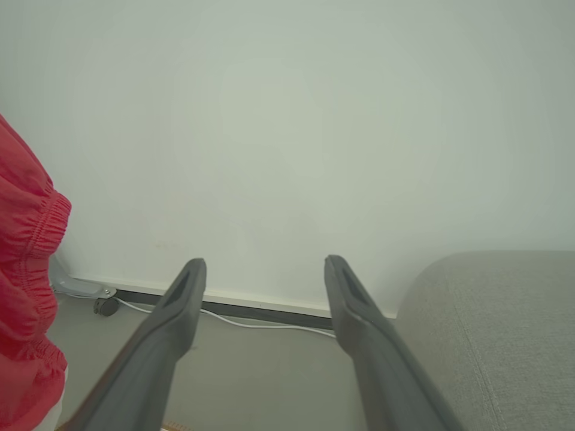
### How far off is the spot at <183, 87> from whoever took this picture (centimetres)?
It's roughly 55.7 centimetres from the lens.

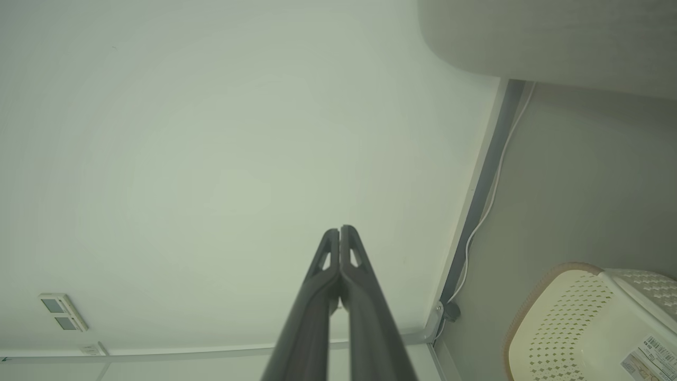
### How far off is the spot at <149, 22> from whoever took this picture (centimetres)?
It's roughly 48.4 centimetres from the lens.

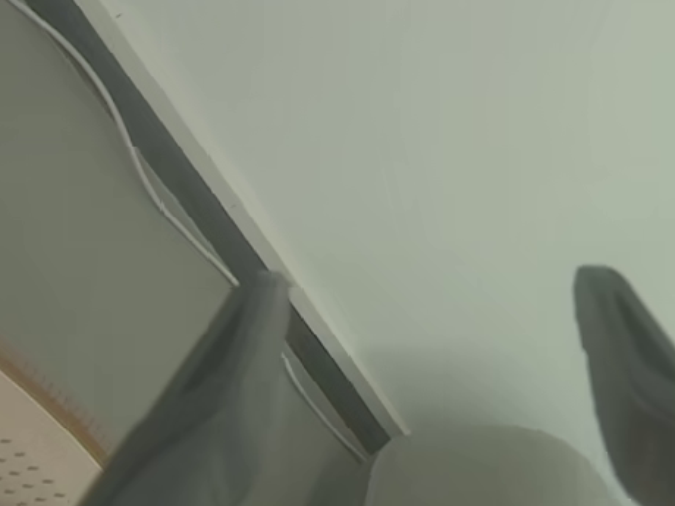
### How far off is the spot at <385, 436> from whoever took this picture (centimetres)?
It's roughly 101.0 centimetres from the lens.

